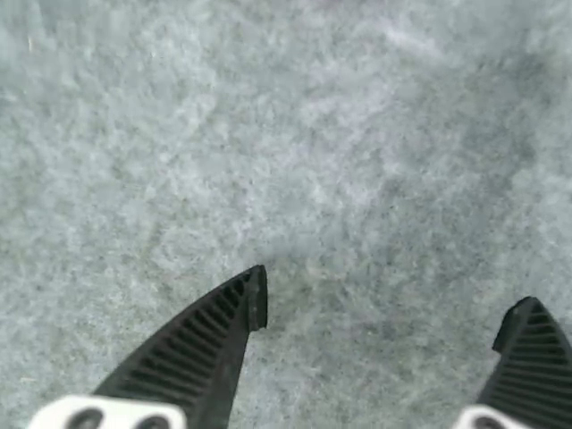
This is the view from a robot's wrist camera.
Q: How much more distant than pixel (193,379) is pixel (44,47) (cm)?
A: 3.5
Q: In this picture, how far from the camera is pixel (362,380) (cm)?
A: 13.6
Q: Who is nearer to the camera, pixel (392,373) or pixel (557,399)?
A: pixel (557,399)
Q: how far pixel (347,257) from pixel (5,49)
I need it in cm.
A: 12.0
Q: Estimate how far from the lens pixel (347,257) is. I need it in cm.
A: 13.1
Q: What's the depth of pixel (5,49) in this frame (cm)?
A: 11.6
